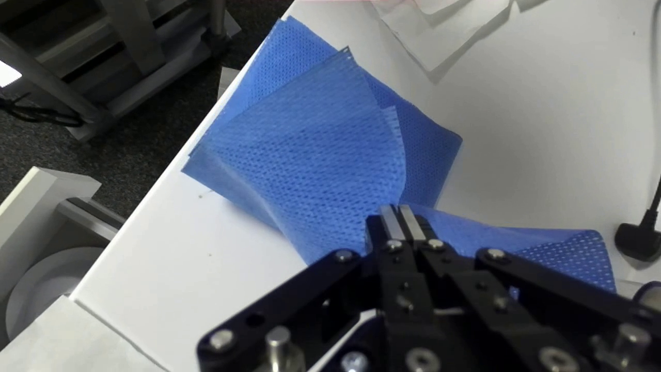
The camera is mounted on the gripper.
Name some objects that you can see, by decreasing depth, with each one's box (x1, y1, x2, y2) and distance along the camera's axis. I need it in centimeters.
1. black power plug: [615, 209, 661, 262], 46.1 cm
2. white paper sheet: [372, 0, 510, 71], 40.2 cm
3. white paper sheet: [0, 297, 163, 372], 28.7 cm

